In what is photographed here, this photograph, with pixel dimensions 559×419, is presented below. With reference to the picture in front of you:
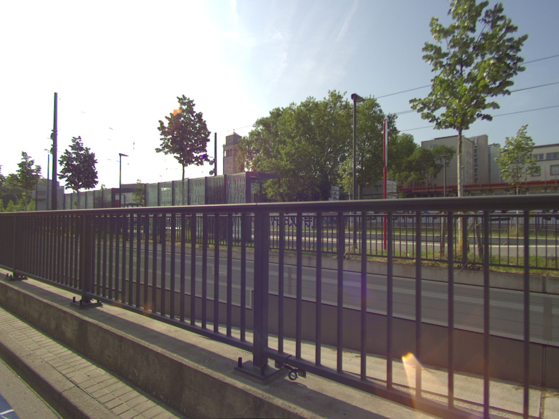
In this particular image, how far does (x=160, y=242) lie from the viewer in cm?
1264

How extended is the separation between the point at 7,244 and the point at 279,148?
44.9m

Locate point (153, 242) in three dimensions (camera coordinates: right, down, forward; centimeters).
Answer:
(-487, 125, 1311)

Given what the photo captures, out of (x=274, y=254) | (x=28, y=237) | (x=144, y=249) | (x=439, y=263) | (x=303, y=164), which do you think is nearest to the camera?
(x=28, y=237)

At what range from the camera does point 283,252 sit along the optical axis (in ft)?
35.4

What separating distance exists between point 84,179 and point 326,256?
16998mm

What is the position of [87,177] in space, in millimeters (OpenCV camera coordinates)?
(-11368, -1823, 19832)

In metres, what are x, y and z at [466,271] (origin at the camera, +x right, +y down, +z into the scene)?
(3.36, 1.08, 6.55)

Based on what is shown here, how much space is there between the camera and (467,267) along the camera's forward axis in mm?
6675

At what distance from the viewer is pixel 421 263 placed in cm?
728

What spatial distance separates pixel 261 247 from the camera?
9.60 metres

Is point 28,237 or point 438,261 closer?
point 28,237

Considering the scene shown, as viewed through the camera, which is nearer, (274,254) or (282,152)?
(274,254)

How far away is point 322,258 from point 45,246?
5814 millimetres

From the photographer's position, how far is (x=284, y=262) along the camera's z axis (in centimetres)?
897

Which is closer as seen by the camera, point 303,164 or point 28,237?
point 28,237

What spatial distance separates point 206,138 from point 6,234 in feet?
29.4

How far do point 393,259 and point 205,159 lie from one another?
8.76 meters

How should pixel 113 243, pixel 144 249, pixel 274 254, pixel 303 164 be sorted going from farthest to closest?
pixel 303 164 > pixel 113 243 > pixel 144 249 > pixel 274 254

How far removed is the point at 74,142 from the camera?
19.9 metres

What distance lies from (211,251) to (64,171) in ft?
47.5

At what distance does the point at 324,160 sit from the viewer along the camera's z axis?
151ft

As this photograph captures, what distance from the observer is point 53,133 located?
2329cm
